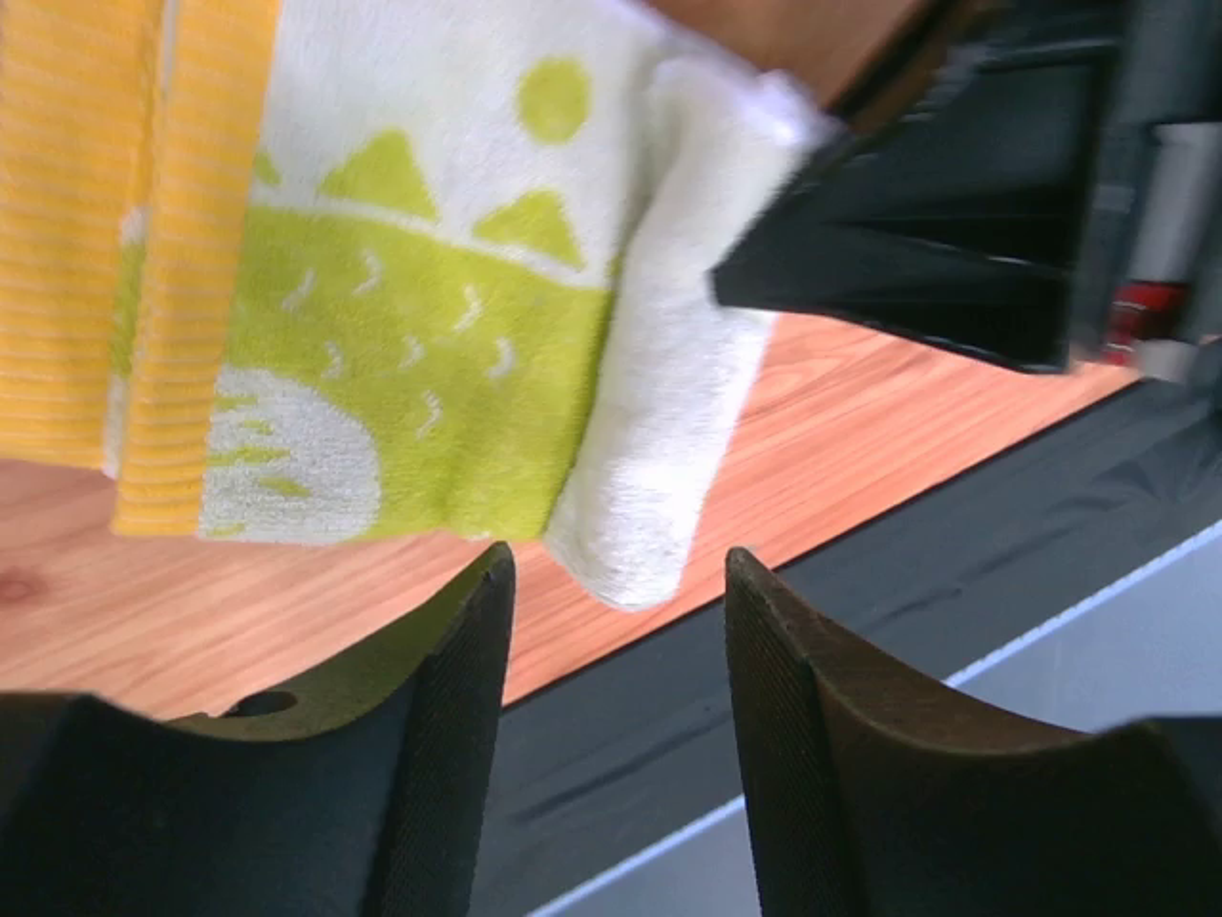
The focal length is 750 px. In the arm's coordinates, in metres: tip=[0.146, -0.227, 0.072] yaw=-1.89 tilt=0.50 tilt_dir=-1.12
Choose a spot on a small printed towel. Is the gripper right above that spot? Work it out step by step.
Small printed towel: at (354, 268)
Going straight down, the gripper lands at: (548, 455)
Offset right in the image ≈ -0.039 m
Offset up in the image ≈ 0.051 m
Image right, in the arm's axes = (cos(yaw), sin(yaw)) = (cos(-1.89), sin(-1.89)) = (-0.314, -0.949)
Image up, in the arm's axes = (-sin(yaw), cos(yaw)) = (0.949, -0.314)
Move = offset right × image right + offset up × image up = -0.039 × (-0.314, -0.949) + 0.051 × (0.949, -0.314) = (0.061, 0.021) m
Target = tip + move = (0.146, -0.227) + (0.061, 0.021) = (0.207, -0.206) m
Distance to move = √(0.061² + 0.021²) = 0.065 m
Lined up (within 0.02 m)? 0.065 ≥ 0.02, so no
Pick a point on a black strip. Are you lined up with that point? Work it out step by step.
Black strip: at (617, 755)
Going straight down, the gripper lands at: (548, 455)
Offset right in the image ≈ 0.026 m
Offset up in the image ≈ -0.145 m
Image right, in the arm's axes = (cos(yaw), sin(yaw)) = (cos(-1.89), sin(-1.89)) = (-0.314, -0.949)
Image up, in the arm's axes = (-sin(yaw), cos(yaw)) = (0.949, -0.314)
Move = offset right × image right + offset up × image up = 0.026 × (-0.314, -0.949) + (-0.145) × (0.949, -0.314) = (-0.146, 0.021) m
Target = tip + move = (0.146, -0.227) + (-0.146, 0.021) = (0.000, -0.206) m
Distance to move = √((-0.146)² + 0.021²) = 0.148 m
Lined up (within 0.02 m)? 0.148 ≥ 0.02, so no
